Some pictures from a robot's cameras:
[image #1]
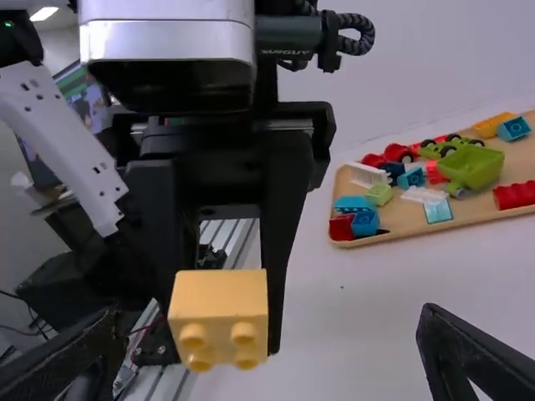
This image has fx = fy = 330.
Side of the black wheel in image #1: right.
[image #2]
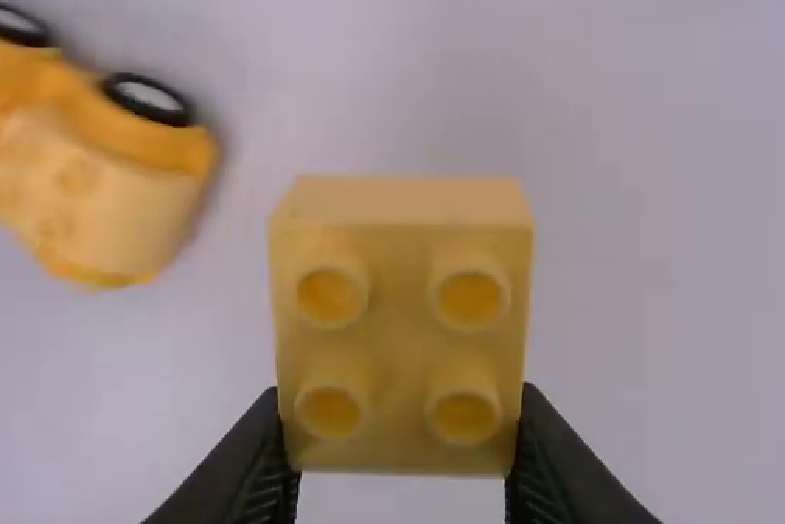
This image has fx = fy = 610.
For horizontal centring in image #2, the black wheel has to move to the right.
